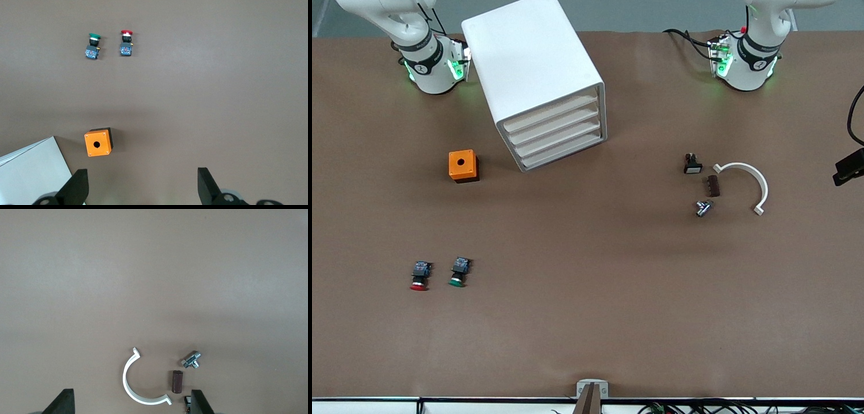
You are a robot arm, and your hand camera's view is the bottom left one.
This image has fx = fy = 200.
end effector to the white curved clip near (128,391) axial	15.6 in.
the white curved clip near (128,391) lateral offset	Left by 1.5 in.
